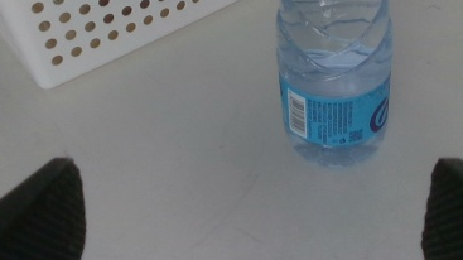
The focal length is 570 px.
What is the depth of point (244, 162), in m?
0.36
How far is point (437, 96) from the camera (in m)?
0.39
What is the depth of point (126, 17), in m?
0.44
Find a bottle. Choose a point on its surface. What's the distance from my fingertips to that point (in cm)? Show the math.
Where the fingertips would meet: at (254, 200), depth ≈ 11.9 cm
Bottle: at (334, 25), depth ≈ 27.8 cm
Forward = object depth - fingertip depth = 27.8 - 11.9 = 15.9 cm
Right of the fingertips ≈ 4.9 cm
Down from the fingertips ≈ -4.2 cm
Distance = √(forward² + right² + down²) = √(15.9² + 4.9² + (-4.2)²) = 17.2 cm
